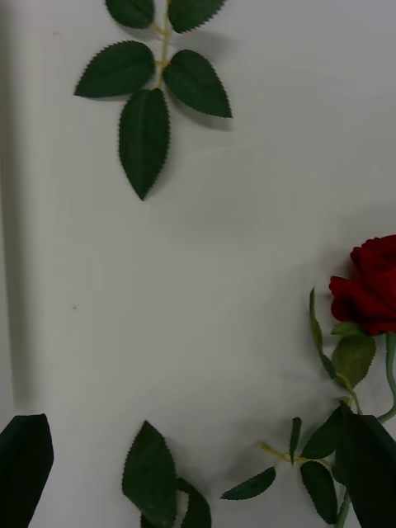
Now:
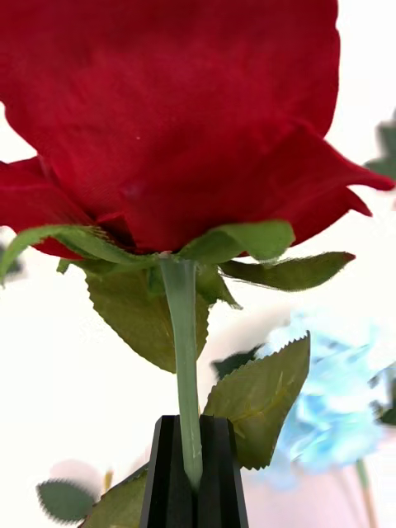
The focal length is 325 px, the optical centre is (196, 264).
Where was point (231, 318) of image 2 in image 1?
out of view
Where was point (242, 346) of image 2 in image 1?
out of view
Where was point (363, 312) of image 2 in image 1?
out of view
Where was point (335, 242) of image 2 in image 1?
out of view
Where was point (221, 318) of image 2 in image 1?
out of view
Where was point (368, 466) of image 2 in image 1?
out of view
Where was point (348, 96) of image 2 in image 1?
out of view
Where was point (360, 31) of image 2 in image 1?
out of view
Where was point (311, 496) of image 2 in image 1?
out of view
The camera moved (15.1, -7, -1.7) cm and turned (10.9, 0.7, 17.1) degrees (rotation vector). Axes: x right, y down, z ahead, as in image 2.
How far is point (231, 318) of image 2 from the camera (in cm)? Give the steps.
Match in image 1: out of view, so can't triangulate
Depth ≈ 29.4 cm
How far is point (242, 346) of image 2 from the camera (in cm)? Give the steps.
Match in image 1: out of view, so can't triangulate
Depth ≈ 29.1 cm
